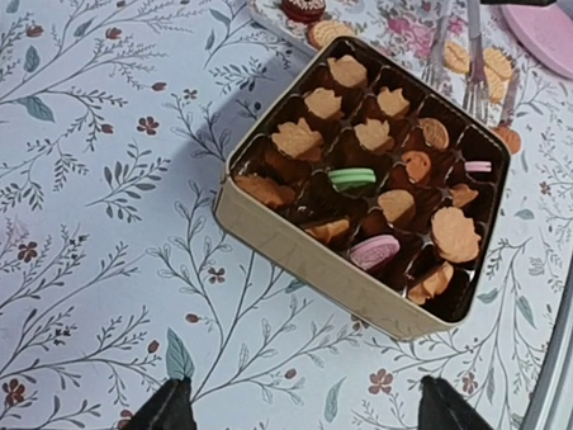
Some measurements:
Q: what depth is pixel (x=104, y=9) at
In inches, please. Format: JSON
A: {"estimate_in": 13.4}
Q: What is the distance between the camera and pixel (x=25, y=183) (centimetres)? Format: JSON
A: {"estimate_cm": 26.4}
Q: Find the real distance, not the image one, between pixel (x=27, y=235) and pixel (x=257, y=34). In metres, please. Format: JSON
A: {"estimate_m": 0.264}
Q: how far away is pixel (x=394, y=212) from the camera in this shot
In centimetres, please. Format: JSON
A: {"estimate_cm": 29.4}
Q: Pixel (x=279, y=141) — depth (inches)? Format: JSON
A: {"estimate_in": 11.4}
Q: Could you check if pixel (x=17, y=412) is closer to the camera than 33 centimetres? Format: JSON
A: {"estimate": true}
